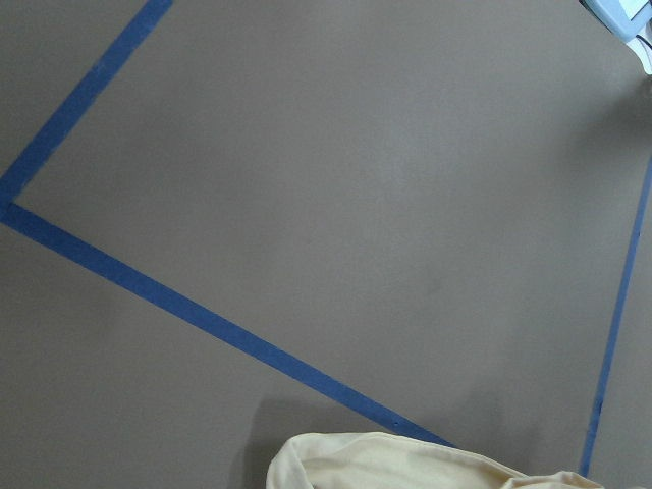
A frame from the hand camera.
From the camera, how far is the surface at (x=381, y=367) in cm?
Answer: 28 centimetres
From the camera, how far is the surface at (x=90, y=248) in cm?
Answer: 22 centimetres
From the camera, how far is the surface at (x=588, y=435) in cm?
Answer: 34 centimetres
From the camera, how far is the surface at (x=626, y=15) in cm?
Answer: 60 centimetres
